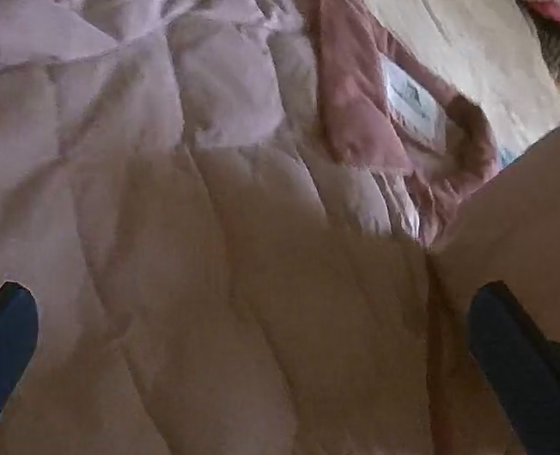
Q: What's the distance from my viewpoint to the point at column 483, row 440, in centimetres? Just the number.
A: 27.3
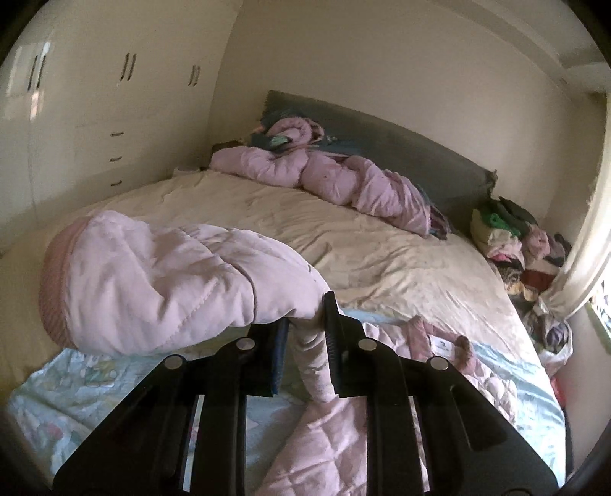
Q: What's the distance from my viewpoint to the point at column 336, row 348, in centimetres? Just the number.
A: 7.5
